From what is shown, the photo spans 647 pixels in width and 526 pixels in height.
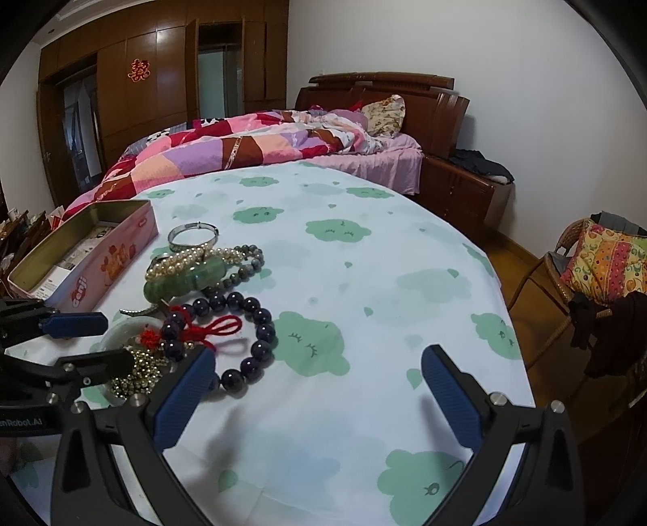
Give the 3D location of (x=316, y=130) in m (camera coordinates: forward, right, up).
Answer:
(1.207, 0.005, 0.811)

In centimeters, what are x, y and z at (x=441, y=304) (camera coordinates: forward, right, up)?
(17.5, 9.8, -2.2)

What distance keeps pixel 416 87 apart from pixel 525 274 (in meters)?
1.500

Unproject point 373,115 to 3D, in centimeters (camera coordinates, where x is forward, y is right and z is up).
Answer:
(145.6, 40.4, 113.4)

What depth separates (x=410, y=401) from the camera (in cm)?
11.8

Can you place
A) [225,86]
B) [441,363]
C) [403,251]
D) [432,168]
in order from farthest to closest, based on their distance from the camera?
[225,86] → [432,168] → [403,251] → [441,363]

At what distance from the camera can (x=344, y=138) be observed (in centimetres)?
118.2

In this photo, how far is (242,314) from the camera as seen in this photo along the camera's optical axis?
178 mm

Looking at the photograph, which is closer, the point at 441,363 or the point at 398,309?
the point at 441,363

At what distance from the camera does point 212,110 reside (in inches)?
119.31

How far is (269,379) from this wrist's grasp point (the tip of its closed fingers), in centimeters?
3.8

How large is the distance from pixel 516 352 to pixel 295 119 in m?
1.735

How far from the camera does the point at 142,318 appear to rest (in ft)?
0.489

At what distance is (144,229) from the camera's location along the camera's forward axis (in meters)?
0.247

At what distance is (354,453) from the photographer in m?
0.097

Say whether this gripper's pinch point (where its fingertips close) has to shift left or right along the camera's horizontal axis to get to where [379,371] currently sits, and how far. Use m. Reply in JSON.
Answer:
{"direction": "right", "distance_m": 0.037}

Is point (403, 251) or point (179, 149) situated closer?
point (403, 251)

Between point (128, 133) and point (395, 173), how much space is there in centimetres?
311.4

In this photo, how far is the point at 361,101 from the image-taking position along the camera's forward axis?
1630 mm

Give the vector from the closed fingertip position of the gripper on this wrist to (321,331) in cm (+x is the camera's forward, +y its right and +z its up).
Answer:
(3.6, 0.3, -0.1)

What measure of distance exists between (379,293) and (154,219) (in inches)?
11.17

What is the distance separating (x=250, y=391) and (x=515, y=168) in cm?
181.4

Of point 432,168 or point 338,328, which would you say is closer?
point 338,328

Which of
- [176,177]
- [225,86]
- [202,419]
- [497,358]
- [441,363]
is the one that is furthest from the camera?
[225,86]

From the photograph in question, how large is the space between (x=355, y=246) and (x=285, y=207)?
4.80 inches

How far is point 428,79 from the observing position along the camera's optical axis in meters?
1.197

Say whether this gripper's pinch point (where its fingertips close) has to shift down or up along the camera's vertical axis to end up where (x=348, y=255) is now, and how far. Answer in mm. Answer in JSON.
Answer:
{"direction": "up", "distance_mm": 57}
